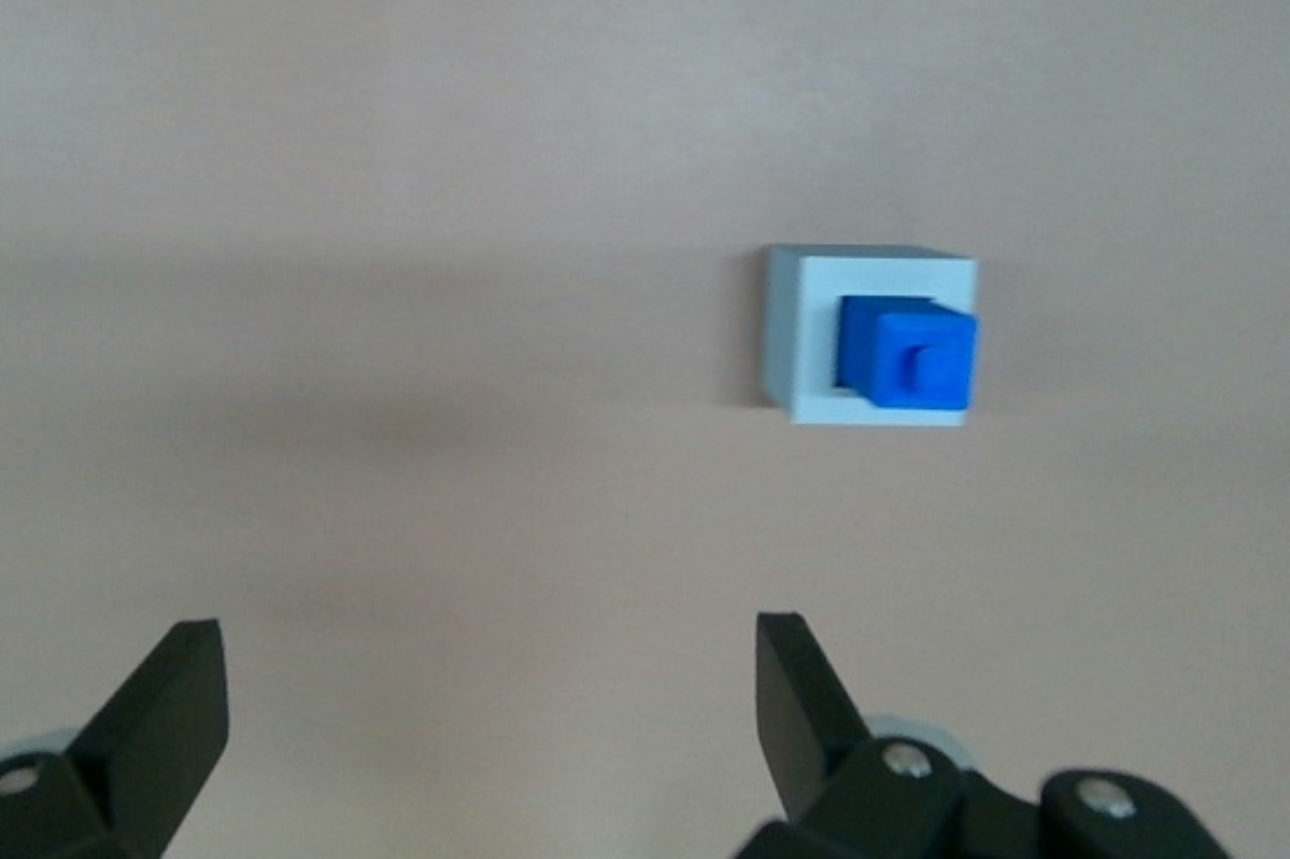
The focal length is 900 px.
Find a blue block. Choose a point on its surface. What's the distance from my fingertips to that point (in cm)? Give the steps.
Where the fingertips would meet: at (499, 610), depth ~ 15.5 cm
Blue block: at (904, 357), depth ~ 41.9 cm
Ahead = object depth - fingertip depth = 41.9 - 15.5 = 26.4 cm
Right of the fingertips ~ 17.3 cm
Down from the fingertips ~ -2.7 cm
Straight-line distance = sqrt(ahead**2 + right**2 + down**2) = sqrt(26.4**2 + 17.3**2 + (-2.7)**2) = 31.7 cm
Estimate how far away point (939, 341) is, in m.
0.42
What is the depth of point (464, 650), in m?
0.59
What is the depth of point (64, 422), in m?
0.57
